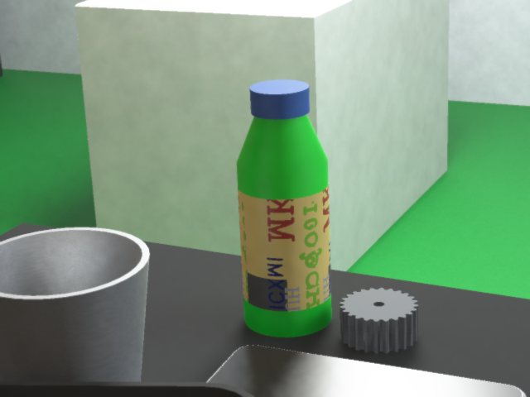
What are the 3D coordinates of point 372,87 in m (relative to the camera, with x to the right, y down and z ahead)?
(0.214, -0.222, 2.209)

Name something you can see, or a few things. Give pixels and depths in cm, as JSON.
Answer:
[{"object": "gear", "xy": [378, 320], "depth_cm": 55.5}]

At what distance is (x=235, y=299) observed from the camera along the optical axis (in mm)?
627

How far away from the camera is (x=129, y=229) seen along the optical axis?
2.240 m

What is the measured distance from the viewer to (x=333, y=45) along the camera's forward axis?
2.003 metres

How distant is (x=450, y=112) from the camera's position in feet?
10.742

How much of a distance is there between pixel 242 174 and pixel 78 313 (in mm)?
145

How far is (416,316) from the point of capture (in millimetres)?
570

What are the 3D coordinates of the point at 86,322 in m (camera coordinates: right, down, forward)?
(-0.072, 0.051, 0.450)

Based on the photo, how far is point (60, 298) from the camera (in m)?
0.441

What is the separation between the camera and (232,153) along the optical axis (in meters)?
2.073

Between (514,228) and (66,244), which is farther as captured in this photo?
(514,228)

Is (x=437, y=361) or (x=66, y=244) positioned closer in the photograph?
(x=66, y=244)

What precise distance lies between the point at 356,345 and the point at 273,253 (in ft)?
0.206

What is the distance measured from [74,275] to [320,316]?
14.0 cm

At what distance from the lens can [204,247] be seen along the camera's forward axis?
217.3 centimetres

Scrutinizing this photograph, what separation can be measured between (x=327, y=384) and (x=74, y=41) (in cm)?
352.2

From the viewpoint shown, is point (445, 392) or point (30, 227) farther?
point (30, 227)
